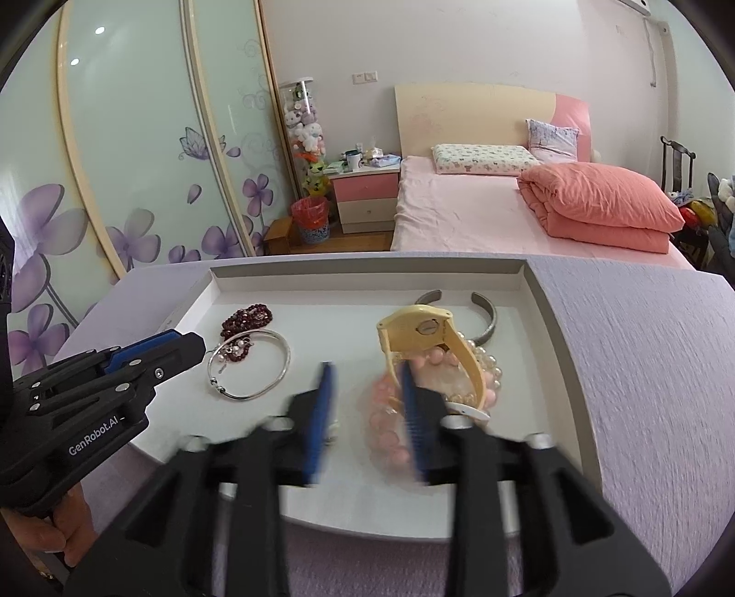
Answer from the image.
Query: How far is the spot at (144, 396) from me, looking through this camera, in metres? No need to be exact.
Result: 0.08 m.
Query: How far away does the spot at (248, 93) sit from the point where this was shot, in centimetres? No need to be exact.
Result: I'd estimate 136 cm.
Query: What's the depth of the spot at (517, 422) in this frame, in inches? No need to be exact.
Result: 6 in from the camera.
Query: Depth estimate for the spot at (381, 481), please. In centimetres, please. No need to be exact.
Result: About 13 cm from the camera.
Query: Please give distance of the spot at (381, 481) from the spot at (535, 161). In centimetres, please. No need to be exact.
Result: They're about 179 cm apart.
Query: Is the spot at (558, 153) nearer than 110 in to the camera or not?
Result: Yes.
